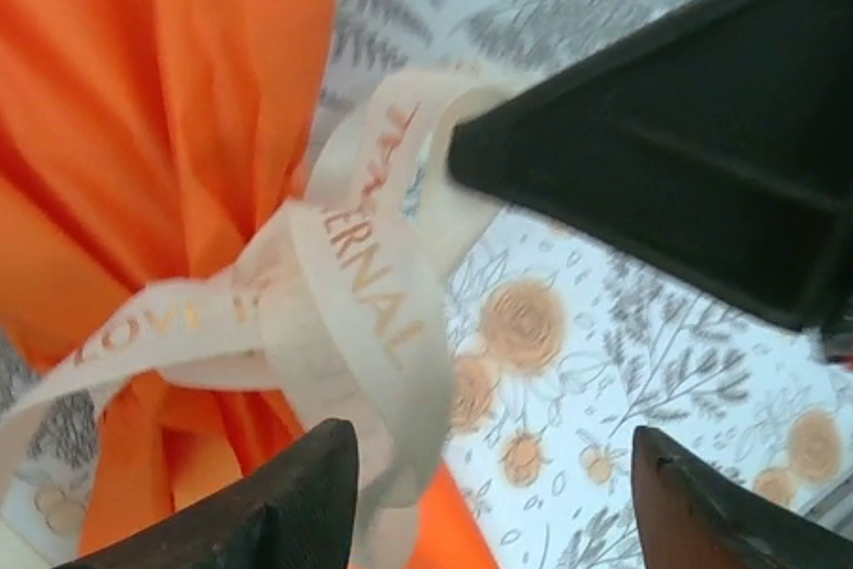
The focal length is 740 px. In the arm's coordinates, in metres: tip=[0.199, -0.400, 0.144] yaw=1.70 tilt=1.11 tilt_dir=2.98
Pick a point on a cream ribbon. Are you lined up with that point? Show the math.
Cream ribbon: at (324, 315)
Spot straight below the gripper: (314, 450)
Gap right in the picture ≈ -0.030 m
Gap up in the picture ≈ 0.027 m
Picture right, in the arm's axes = (cos(yaw), sin(yaw)) = (cos(1.70), sin(1.70)) = (-0.129, 0.992)
Picture up, in the arm's axes = (-sin(yaw), cos(yaw)) = (-0.992, -0.129)
Move = gap right × picture right + gap up × picture up = -0.030 × (-0.129, 0.992) + 0.027 × (-0.992, -0.129) = (-0.023, -0.033) m
New position = tip + move = (0.199, -0.400) + (-0.023, -0.033) = (0.176, -0.433) m
Length of the move = √((-0.023)² + (-0.033)²) = 0.040 m
Lined up (within 0.02 m)? 0.040 ≥ 0.02, so no
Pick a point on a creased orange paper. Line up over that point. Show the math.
Creased orange paper: at (110, 51)
Spot straight below the gripper: (314, 450)
Gap right in the picture ≈ -0.076 m
Gap up in the picture ≈ 0.107 m
Picture right, in the arm's axes = (cos(yaw), sin(yaw)) = (cos(1.70), sin(1.70)) = (-0.129, 0.992)
Picture up, in the arm's axes = (-sin(yaw), cos(yaw)) = (-0.992, -0.129)
Move = gap right × picture right + gap up × picture up = -0.076 × (-0.129, 0.992) + 0.107 × (-0.992, -0.129) = (-0.096, -0.089) m
New position = tip + move = (0.199, -0.400) + (-0.096, -0.089) = (0.103, -0.489) m
Length of the move = √((-0.096)² + (-0.089)²) = 0.131 m
Lined up before moving (within 0.02 m)? 0.131 ≥ 0.02, so no
